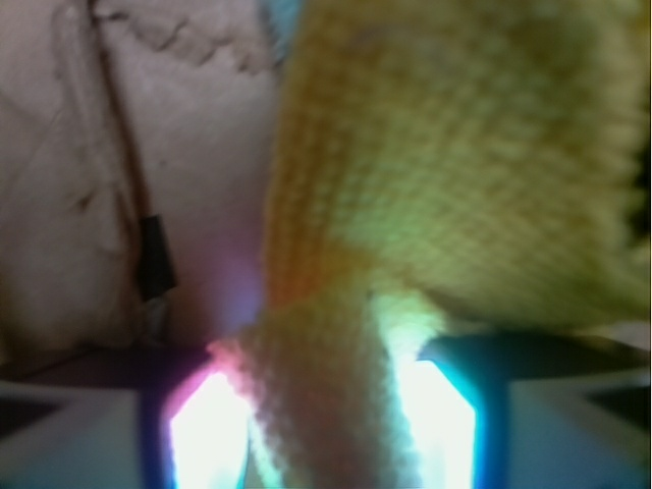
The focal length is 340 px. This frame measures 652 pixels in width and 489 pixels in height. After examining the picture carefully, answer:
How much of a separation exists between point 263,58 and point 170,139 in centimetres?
1.9

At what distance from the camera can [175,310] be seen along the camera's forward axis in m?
0.060

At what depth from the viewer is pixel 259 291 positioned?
61mm

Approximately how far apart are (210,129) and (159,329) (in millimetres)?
36

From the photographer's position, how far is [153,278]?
0.058 m

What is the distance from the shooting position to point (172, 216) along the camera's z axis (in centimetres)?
5.6

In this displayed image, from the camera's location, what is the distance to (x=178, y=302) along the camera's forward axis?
0.196 ft

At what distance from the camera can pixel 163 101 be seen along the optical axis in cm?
5.1

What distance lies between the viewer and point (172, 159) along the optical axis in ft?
0.175

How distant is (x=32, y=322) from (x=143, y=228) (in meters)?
0.028

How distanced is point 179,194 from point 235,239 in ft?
0.039

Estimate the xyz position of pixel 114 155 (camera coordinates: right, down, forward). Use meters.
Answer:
(-0.030, -0.015, 0.051)

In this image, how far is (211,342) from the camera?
62mm

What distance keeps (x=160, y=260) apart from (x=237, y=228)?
14 millimetres

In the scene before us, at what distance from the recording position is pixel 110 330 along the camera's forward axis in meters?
0.058

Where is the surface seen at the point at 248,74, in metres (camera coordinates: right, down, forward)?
(-0.010, -0.027, 0.052)

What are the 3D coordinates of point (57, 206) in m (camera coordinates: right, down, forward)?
(-0.041, -0.007, 0.052)

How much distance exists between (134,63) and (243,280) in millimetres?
39
